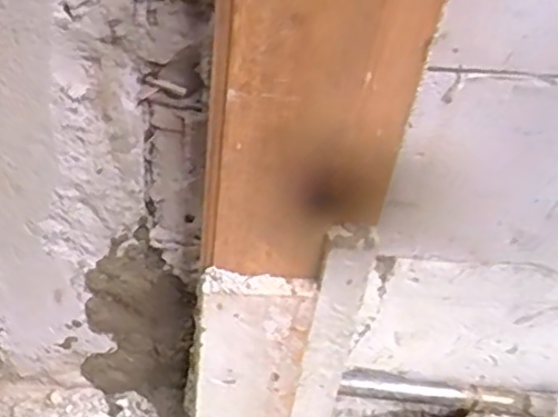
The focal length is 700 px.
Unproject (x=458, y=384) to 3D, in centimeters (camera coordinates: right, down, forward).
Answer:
(19.3, 19.2, 77.5)

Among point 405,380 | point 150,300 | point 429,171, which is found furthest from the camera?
point 405,380

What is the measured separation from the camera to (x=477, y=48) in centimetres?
51.5

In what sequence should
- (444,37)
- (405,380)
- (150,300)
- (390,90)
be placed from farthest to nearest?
(405,380) > (150,300) > (444,37) > (390,90)

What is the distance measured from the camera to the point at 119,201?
60.7 centimetres

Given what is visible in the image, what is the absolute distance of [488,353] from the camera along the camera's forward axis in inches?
29.66

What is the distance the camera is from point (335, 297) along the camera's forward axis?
563mm

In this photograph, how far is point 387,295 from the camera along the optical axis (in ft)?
2.297

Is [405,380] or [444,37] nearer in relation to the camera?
[444,37]

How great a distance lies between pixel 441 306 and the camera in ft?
2.328

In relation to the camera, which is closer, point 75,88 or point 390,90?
point 390,90

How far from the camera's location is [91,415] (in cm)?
75.6

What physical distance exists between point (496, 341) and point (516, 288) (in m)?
0.078

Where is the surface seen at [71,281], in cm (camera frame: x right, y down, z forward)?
(-20.2, 7.2, 66.1)

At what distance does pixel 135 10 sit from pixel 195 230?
20.9 centimetres

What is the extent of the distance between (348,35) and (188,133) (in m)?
0.178

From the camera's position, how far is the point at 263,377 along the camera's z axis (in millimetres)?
626

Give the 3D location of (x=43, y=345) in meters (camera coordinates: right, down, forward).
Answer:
(-0.252, 0.147, 0.722)

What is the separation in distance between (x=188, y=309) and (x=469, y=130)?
0.311 metres

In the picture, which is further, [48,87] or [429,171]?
[429,171]

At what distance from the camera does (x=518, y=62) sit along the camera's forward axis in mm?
525

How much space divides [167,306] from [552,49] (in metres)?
0.400

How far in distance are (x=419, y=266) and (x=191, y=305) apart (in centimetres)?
22.4
